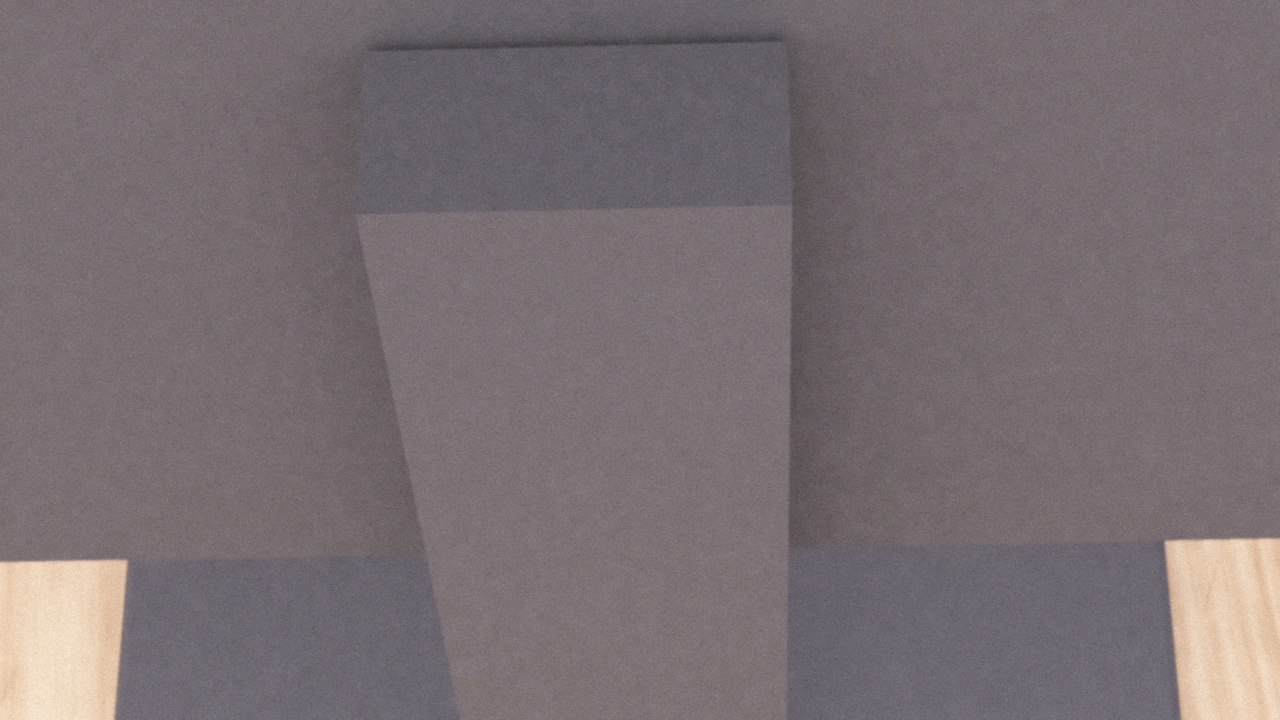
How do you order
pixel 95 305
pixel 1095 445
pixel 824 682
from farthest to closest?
pixel 824 682 → pixel 1095 445 → pixel 95 305

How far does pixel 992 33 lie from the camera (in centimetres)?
42.0

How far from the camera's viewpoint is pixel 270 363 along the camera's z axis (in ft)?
1.623

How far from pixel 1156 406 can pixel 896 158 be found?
8.5cm

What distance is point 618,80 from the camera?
417mm

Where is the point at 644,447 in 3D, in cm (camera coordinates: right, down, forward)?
(0.1, 1.3, 46.3)

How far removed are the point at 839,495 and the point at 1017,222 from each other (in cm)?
8.7

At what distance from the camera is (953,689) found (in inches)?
26.22

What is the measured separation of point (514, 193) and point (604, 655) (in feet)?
0.444

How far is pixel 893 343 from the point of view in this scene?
0.490m

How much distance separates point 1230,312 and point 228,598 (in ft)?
0.890

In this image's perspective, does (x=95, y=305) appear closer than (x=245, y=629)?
Yes

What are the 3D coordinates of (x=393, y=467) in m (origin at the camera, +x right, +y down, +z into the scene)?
(-0.040, 0.017, 0.525)

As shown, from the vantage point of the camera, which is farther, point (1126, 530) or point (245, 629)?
point (245, 629)

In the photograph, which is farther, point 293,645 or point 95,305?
point 293,645

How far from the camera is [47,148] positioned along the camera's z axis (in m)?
0.443

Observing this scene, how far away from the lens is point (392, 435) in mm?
515

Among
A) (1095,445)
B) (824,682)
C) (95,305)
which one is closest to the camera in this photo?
(95,305)

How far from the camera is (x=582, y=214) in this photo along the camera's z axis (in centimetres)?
40.8

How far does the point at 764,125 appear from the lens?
16.25 inches

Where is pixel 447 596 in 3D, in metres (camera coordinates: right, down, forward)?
(-0.030, 0.037, 0.505)

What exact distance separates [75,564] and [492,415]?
267mm

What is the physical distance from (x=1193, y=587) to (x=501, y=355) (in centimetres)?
28.6
